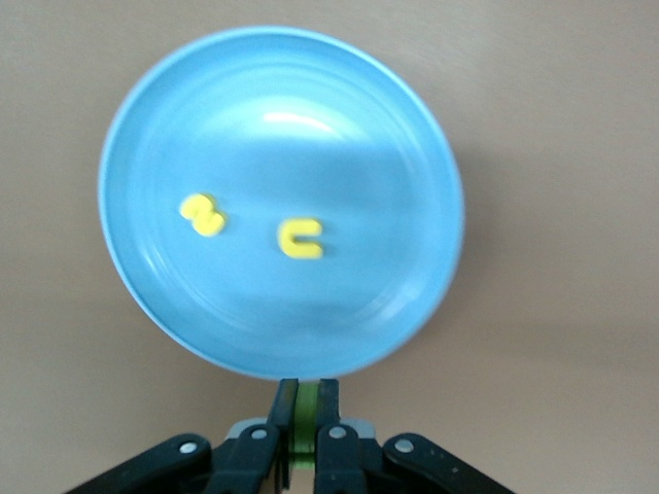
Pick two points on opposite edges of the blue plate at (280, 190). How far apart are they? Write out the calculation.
Actual span ≈ 19.5 cm
Edges: (99, 202), (462, 202)
Apparent span = 462 - 99 = 363 px
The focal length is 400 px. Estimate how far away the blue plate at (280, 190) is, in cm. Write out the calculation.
Distance from the camera = focal length × actual span / apparent span = 400 × 19.5 / 363 = 21.5 cm
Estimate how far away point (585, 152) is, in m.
0.219
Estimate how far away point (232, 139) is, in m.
0.220
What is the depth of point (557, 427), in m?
0.284
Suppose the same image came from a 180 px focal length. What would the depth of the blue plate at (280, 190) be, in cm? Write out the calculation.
Distance from the camera = focal length × actual span / apparent span = 180 × 19.5 / 363 = 9.7 cm
